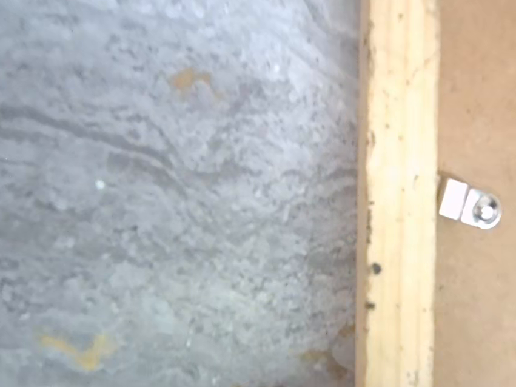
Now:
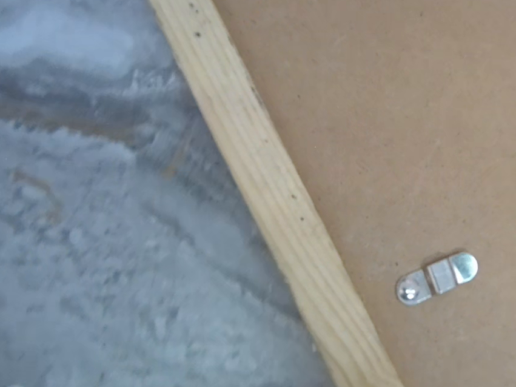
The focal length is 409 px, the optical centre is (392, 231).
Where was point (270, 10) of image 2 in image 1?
out of view
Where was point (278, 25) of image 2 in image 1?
out of view
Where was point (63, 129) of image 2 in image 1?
out of view
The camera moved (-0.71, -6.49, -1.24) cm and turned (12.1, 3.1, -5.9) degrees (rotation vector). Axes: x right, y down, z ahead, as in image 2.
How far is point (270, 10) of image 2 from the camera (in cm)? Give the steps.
Match in image 1: out of view, so can't triangulate
Depth by eye ≈ 11.9 cm
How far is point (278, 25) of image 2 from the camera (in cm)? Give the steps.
Match in image 1: out of view, so can't triangulate
Depth by eye ≈ 11.9 cm
